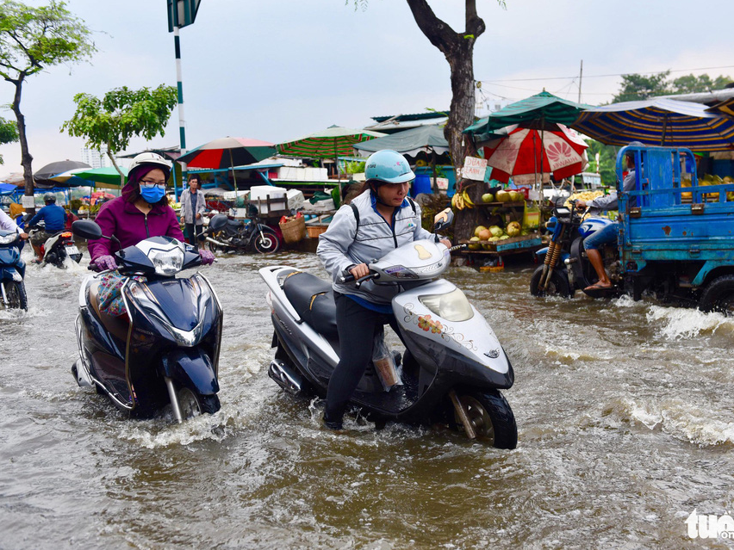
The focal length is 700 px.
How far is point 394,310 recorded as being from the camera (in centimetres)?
367

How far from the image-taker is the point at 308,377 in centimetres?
444

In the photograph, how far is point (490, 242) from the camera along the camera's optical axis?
39.1 ft

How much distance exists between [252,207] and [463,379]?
15.1 m

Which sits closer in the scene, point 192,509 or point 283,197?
point 192,509

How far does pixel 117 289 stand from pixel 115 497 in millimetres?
1219

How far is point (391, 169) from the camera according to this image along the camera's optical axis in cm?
373

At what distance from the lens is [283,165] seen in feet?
86.4

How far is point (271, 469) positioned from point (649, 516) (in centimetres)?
182

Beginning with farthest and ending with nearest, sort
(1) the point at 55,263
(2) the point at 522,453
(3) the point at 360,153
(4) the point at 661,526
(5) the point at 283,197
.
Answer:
(3) the point at 360,153 → (5) the point at 283,197 → (1) the point at 55,263 → (2) the point at 522,453 → (4) the point at 661,526

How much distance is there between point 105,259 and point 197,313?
596 mm

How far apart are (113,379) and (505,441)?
2.43m

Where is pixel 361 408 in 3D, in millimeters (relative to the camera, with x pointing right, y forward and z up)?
(-33, 4242, -806)

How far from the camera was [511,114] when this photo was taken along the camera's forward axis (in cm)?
1178

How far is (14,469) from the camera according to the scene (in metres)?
3.78

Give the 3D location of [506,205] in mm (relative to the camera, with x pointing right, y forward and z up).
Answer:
(2520, 12656, 1264)

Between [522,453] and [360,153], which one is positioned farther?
[360,153]

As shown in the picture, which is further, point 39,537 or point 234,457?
point 234,457

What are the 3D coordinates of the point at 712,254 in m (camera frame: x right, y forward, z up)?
(3.29, 6.59, 0.20)

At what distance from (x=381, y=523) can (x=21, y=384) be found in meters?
3.76

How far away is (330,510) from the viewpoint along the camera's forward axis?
313 centimetres

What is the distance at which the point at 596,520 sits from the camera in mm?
2901

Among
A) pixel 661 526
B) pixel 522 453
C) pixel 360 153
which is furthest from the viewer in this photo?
pixel 360 153
